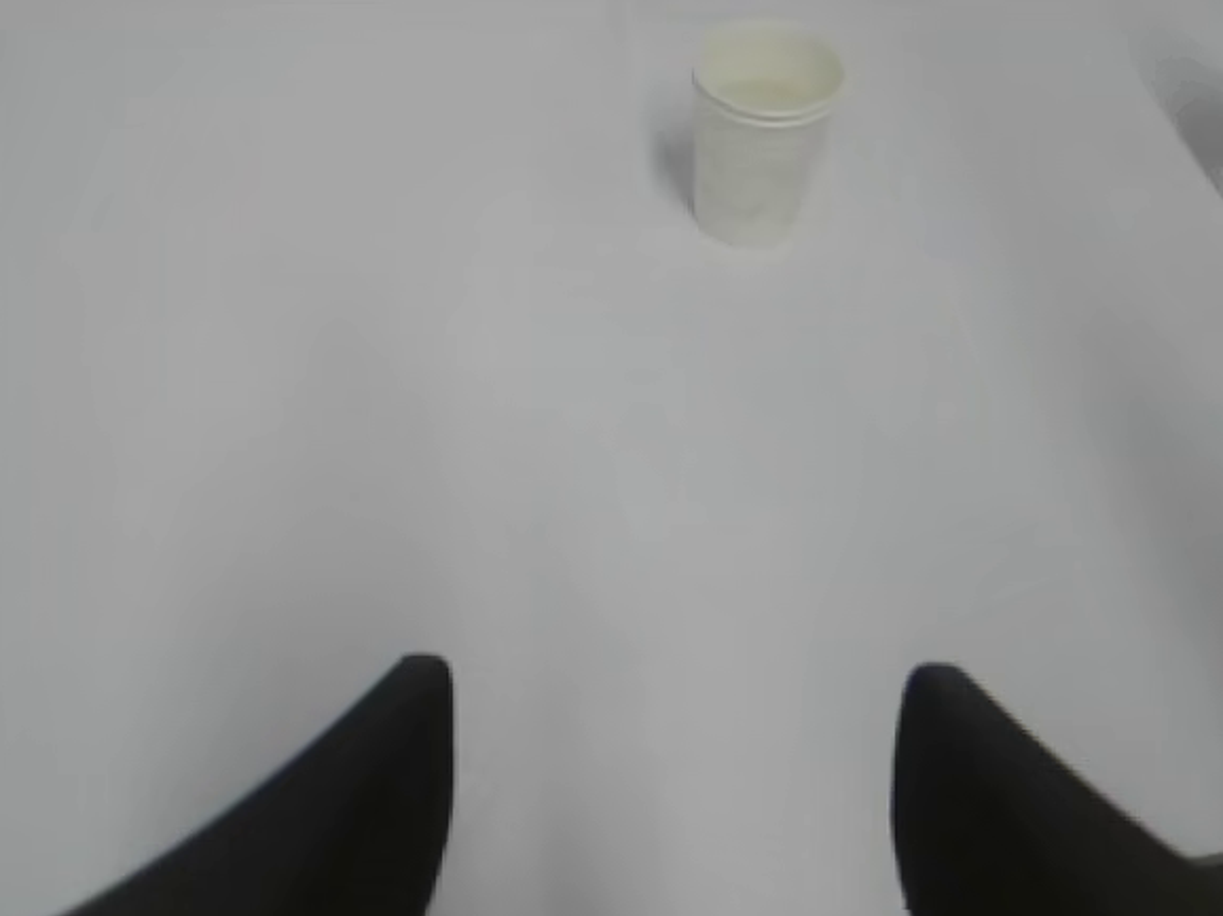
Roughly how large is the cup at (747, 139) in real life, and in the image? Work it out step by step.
Actual size ~ 10.3 cm
Edges: (715, 236), (786, 24)
Size in pixels = sqrt((786 - 715)**2 + (236 - 24)**2) = 224 px
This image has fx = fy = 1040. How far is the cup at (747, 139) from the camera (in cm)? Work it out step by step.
Depth = focal length * actual size / size in pixels = 1040 * 10.3 / 224 = 47.8 cm
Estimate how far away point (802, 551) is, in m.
0.413
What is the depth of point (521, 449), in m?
0.435
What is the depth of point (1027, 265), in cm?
52.7
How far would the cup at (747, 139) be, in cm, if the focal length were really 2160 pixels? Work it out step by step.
Depth = focal length * actual size / size in pixels = 2160 * 10.3 / 224 = 99.3 cm
